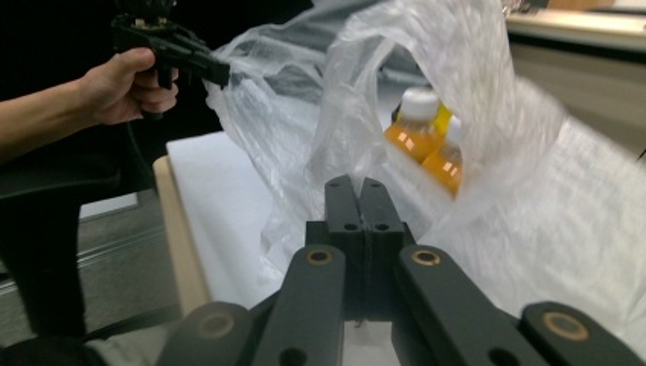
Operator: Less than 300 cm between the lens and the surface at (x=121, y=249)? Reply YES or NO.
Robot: YES
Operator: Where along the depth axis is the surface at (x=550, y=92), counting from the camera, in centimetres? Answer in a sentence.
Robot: That's 147.5 cm.
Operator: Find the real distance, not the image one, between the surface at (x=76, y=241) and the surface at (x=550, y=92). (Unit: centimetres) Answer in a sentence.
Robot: They're about 177.2 cm apart.
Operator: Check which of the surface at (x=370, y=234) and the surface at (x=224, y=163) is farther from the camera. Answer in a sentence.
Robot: My answer is the surface at (x=224, y=163).
